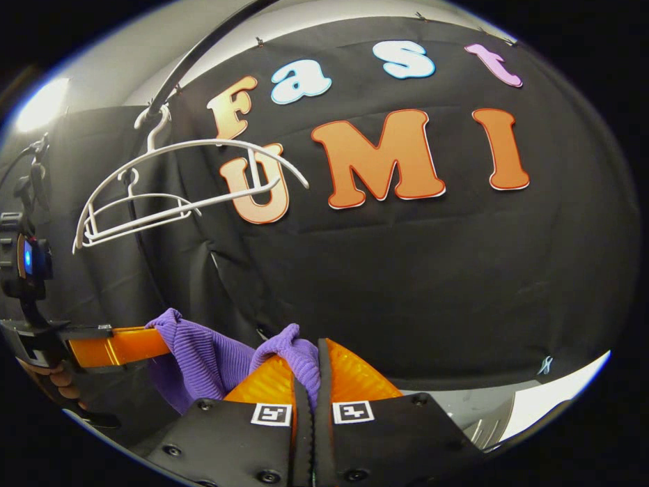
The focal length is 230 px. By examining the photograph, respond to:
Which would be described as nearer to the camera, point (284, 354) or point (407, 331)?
point (284, 354)

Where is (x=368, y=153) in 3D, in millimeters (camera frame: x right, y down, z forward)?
(141, -319, 639)

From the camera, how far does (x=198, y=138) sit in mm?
840

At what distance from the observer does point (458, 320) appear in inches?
26.27

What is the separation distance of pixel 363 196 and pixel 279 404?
68.0cm

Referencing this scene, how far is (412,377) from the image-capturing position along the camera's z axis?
0.821m

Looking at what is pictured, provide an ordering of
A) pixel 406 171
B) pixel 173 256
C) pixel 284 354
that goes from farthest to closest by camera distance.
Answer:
1. pixel 173 256
2. pixel 406 171
3. pixel 284 354

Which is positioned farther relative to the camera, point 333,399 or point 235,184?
point 235,184

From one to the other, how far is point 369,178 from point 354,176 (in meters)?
0.048

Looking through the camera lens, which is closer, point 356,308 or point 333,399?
point 333,399

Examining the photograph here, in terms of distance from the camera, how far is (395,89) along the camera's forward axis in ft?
1.774

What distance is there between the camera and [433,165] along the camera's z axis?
57.8 cm

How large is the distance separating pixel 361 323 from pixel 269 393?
32.49 inches

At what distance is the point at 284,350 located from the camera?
0.343 ft

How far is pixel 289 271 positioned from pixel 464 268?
65.1 cm

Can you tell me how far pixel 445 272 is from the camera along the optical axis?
2.128ft

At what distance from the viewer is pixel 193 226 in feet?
3.017

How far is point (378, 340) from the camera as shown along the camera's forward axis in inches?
32.24

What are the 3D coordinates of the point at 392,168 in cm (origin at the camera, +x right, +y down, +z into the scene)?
(21.1, -26.0, 62.6)

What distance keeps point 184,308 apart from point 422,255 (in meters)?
1.024

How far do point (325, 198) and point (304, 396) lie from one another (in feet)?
2.309

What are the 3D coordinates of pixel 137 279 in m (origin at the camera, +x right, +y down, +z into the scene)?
(-0.886, 0.190, 0.773)

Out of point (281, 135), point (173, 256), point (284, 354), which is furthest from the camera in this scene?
point (173, 256)
